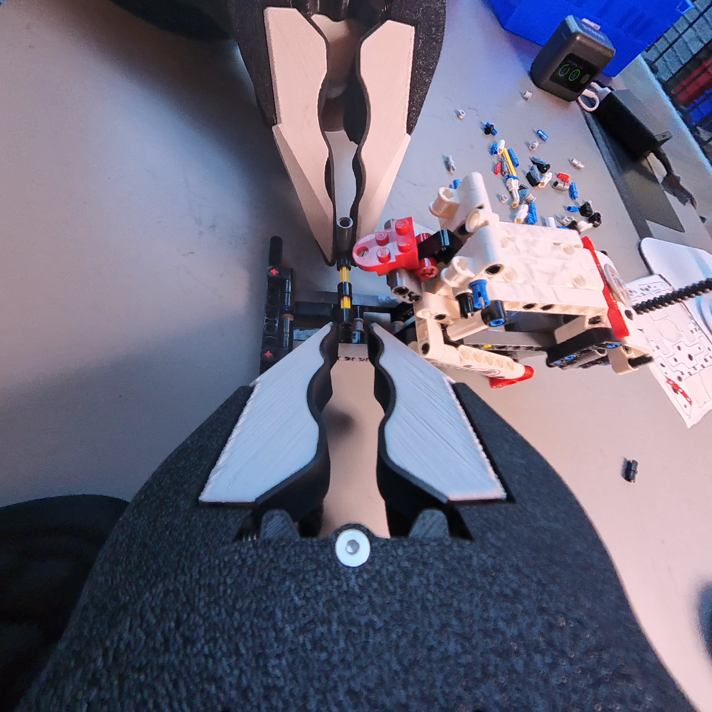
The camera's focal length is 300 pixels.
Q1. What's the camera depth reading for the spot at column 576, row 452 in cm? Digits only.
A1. 20.3

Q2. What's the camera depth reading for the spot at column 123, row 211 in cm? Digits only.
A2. 16.2

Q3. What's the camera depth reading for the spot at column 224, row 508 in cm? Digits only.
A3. 6.2

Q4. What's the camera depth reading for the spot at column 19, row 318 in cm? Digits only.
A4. 13.0

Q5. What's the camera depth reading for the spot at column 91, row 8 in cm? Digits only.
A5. 20.5

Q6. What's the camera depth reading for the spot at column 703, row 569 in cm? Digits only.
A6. 20.1

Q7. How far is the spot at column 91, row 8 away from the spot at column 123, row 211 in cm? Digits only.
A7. 17.4

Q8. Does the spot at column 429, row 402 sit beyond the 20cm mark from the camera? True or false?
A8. false

